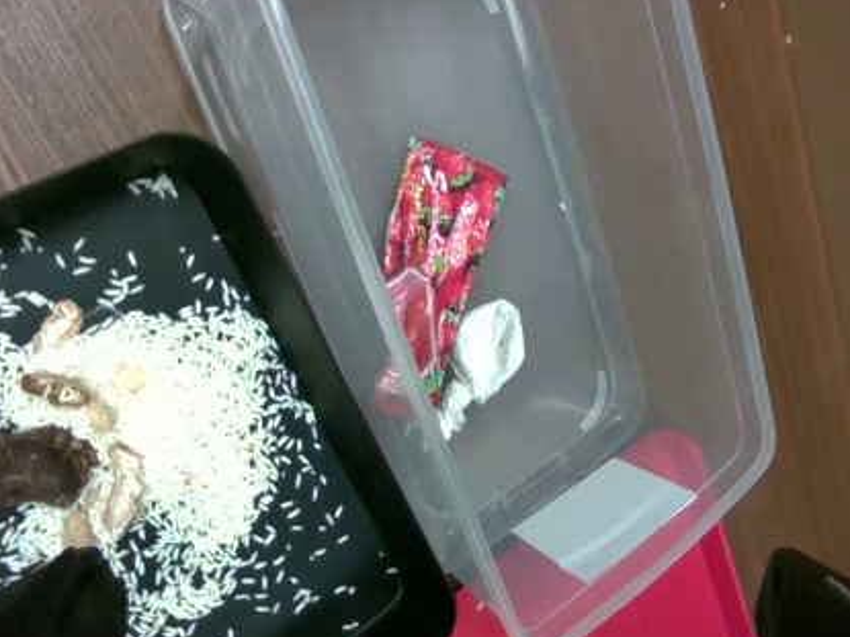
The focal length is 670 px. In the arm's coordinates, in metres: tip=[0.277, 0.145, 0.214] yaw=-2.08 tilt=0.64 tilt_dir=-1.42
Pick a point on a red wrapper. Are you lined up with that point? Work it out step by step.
Red wrapper: at (451, 185)
Where the gripper would land if lowered vertically: (176, 384)
Gap right in the image ≈ 0.129 m
Gap up in the image ≈ 0.095 m
Image right, in the arm's axes = (cos(yaw), sin(yaw)) = (cos(-2.08), sin(-2.08)) = (-0.487, -0.873)
Image up, in the arm's axes = (-sin(yaw), cos(yaw)) = (0.873, -0.487)
Move = gap right * image right + gap up * image up = 0.129 * (-0.487, -0.873) + 0.095 * (0.873, -0.487) = (0.020, -0.159) m
New position = tip + move = (0.277, 0.145) + (0.020, -0.159) = (0.297, -0.014) m
Distance to move = sqrt(0.020^2 + (-0.159)^2) = 0.160 m
Lined up (within 0.02 m)? 0.160 >= 0.02, so no
